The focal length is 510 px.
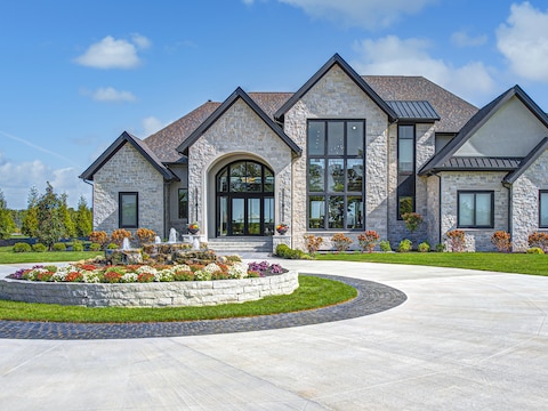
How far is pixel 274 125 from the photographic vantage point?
80.3 feet

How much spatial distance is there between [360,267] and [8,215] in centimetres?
2936

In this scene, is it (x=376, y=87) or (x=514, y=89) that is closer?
(x=514, y=89)

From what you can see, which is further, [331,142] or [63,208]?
[63,208]

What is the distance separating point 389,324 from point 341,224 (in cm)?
1774

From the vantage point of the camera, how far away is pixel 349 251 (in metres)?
25.4

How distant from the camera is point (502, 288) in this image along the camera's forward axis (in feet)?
41.2

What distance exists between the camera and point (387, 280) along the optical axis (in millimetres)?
14360

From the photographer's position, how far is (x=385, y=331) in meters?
8.00

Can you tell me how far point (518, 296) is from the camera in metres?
11.3

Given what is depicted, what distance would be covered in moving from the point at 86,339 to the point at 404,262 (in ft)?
47.1

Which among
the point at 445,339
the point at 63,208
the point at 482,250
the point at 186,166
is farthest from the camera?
the point at 63,208

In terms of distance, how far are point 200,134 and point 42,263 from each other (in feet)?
30.4

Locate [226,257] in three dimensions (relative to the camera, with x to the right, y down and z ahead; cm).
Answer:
(-131, 145, 1438)

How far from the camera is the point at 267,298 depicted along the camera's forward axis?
1121 cm

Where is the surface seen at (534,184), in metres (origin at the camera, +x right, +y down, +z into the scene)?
(12.40, -1.01, 23.60)

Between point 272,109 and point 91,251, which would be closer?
point 91,251

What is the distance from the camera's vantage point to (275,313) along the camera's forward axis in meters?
9.72

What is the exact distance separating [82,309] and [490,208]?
20072 millimetres

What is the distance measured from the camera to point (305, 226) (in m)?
25.9

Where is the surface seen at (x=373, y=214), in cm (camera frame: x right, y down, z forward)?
(512, 44, 2597)

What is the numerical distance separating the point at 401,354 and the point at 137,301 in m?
5.72

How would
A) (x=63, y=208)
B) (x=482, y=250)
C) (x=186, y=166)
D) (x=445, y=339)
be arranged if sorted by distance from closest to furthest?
(x=445, y=339) → (x=482, y=250) → (x=186, y=166) → (x=63, y=208)
